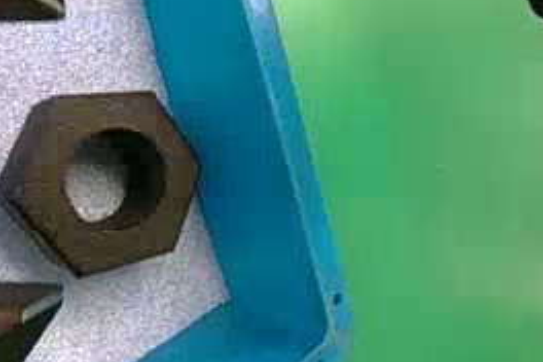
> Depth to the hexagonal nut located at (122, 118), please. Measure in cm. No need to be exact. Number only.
23
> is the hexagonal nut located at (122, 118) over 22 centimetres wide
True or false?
false
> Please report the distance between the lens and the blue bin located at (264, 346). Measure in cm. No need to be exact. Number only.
26
